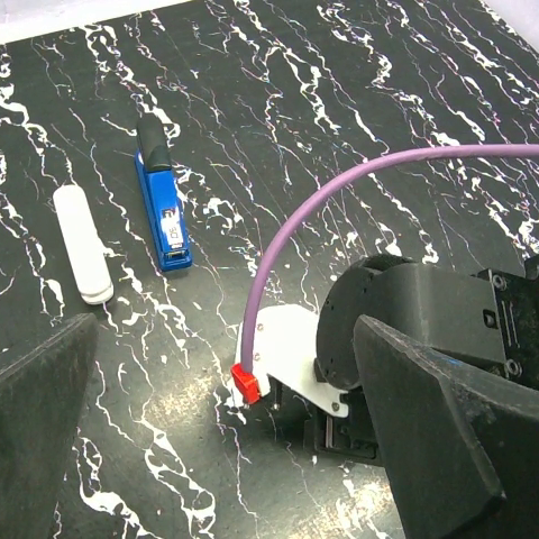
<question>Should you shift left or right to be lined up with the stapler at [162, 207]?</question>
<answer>Left.</answer>
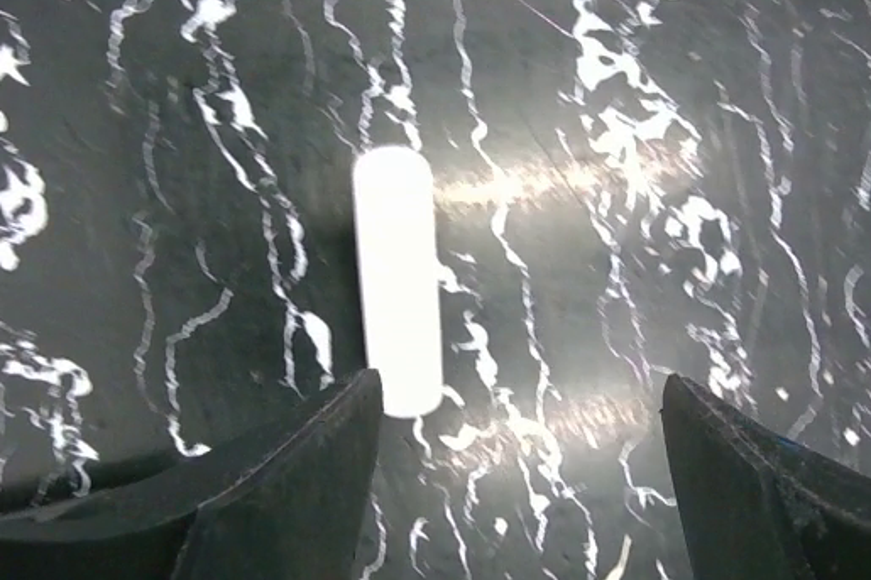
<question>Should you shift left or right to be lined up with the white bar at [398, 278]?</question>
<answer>Left.</answer>
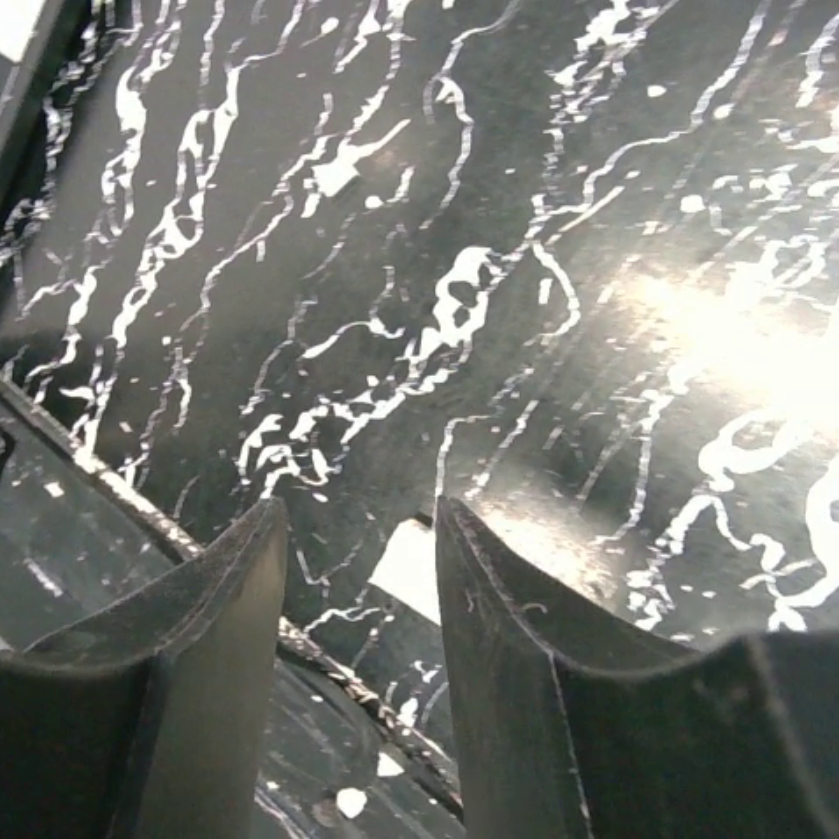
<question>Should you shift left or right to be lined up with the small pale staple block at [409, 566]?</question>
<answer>Right.</answer>
